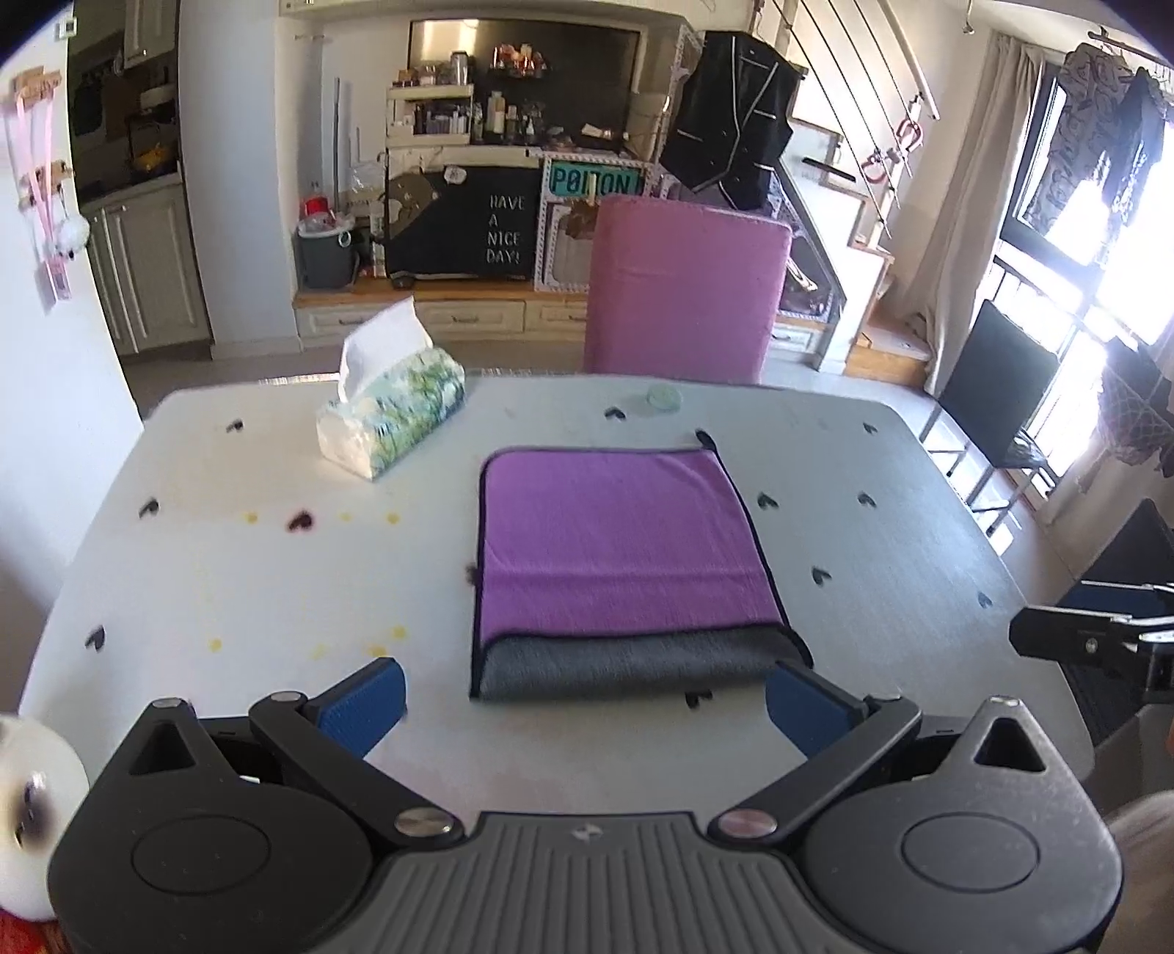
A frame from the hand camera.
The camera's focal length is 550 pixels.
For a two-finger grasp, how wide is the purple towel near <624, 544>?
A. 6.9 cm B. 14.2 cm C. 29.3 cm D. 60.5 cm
C.
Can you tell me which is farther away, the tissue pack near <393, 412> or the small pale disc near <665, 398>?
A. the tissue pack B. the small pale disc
B.
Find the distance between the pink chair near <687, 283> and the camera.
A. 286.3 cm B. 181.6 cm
B.
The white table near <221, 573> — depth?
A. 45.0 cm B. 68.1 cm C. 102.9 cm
A.
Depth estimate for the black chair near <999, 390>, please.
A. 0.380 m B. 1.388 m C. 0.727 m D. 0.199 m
B.
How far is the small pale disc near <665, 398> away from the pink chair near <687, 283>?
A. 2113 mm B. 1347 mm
B.
